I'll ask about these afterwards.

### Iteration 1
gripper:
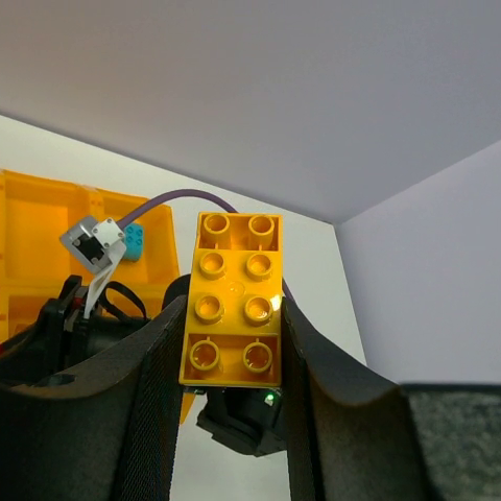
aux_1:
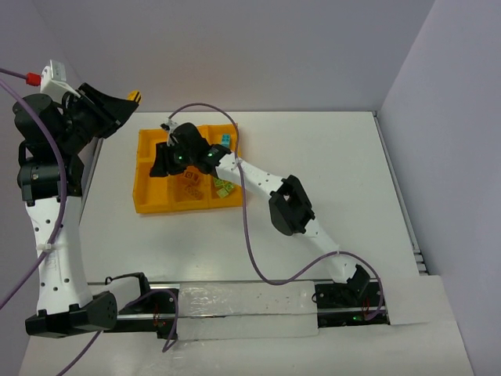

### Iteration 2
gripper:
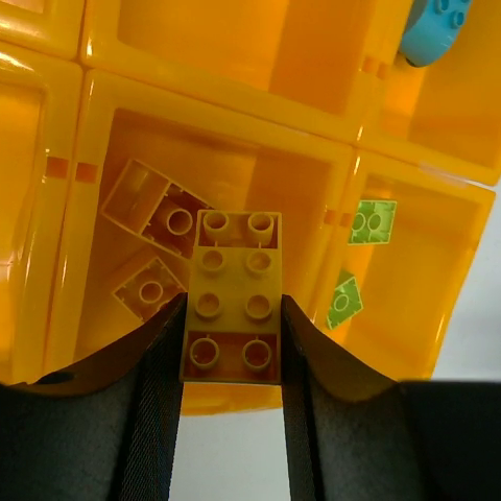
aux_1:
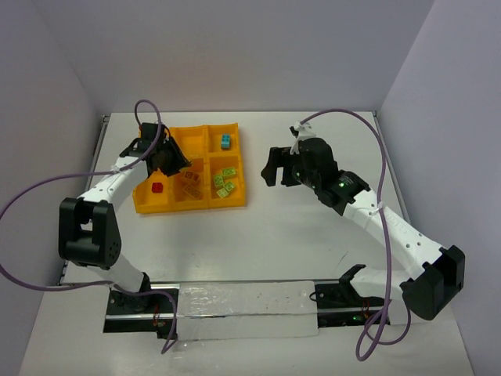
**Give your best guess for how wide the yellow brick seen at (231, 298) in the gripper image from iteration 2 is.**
~1.2 in

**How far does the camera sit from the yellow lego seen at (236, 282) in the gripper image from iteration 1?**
~5.4 in

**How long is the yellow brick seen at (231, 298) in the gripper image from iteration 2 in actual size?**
~2.4 in

